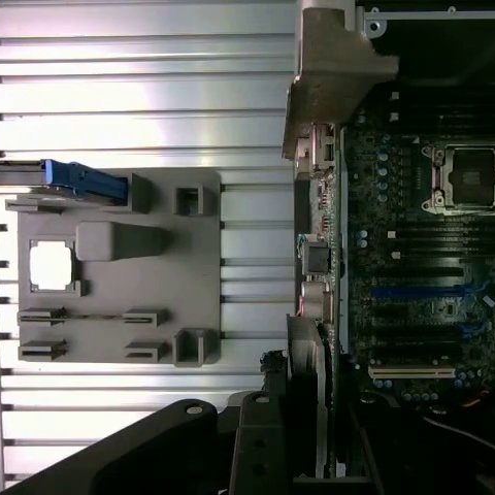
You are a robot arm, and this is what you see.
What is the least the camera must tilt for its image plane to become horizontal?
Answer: 7°
